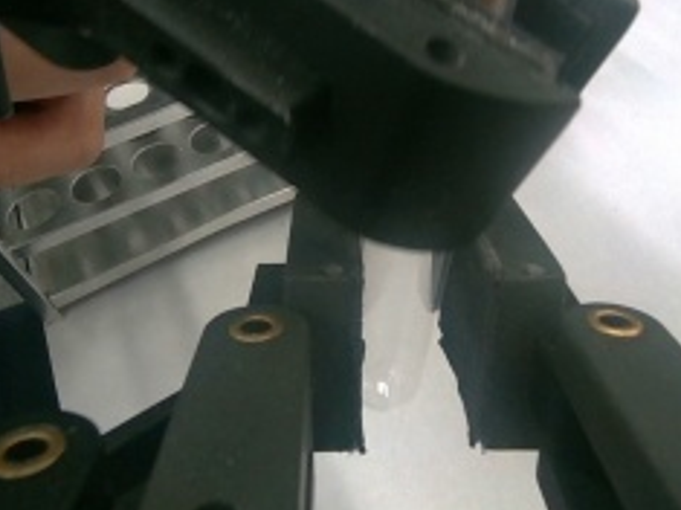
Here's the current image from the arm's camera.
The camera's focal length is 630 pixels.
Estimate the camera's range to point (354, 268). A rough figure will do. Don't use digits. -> eighty millimetres
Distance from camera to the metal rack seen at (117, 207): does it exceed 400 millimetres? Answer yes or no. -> no
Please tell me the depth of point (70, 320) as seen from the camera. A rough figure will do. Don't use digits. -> two hundred forty-eight millimetres
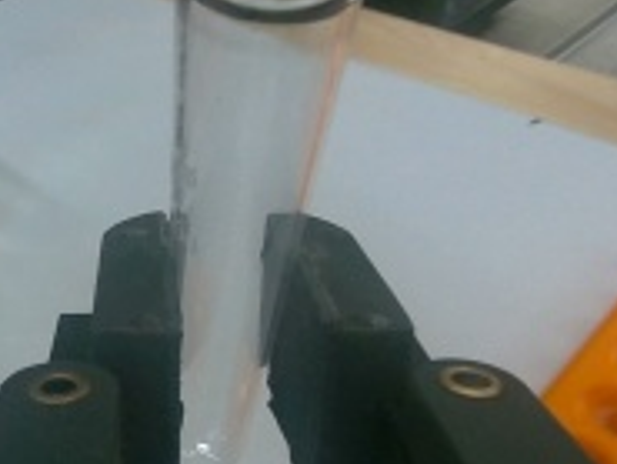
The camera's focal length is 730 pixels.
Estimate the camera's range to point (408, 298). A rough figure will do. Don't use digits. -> three hundred thirteen millimetres
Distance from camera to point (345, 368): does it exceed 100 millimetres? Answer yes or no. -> no
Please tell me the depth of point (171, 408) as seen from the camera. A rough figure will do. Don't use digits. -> seventy-six millimetres
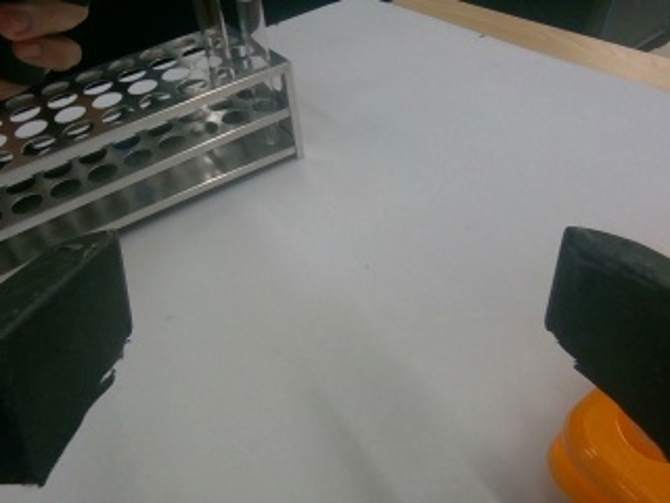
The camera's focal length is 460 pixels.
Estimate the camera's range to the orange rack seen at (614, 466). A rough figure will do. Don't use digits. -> one hundred thirty-six millimetres
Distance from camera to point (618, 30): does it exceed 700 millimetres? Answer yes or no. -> yes
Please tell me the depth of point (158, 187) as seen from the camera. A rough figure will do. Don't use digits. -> two hundred ninety-four millimetres
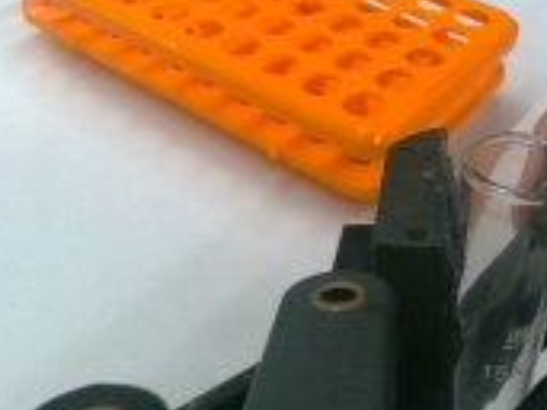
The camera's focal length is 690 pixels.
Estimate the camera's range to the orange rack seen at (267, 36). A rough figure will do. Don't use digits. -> three hundred eighteen millimetres
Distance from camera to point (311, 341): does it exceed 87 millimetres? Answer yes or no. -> no
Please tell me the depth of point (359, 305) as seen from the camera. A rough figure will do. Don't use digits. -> seventy-three millimetres
